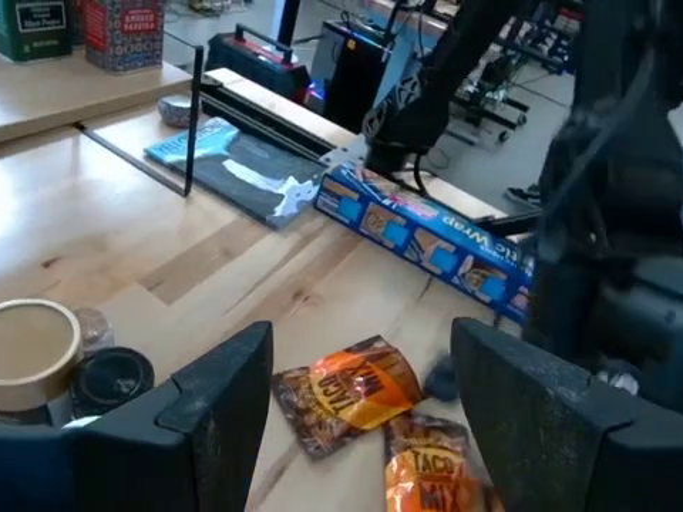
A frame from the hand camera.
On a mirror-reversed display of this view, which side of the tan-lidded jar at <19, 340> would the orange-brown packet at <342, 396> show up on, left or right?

Left

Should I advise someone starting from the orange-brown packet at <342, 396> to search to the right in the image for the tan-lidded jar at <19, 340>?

No

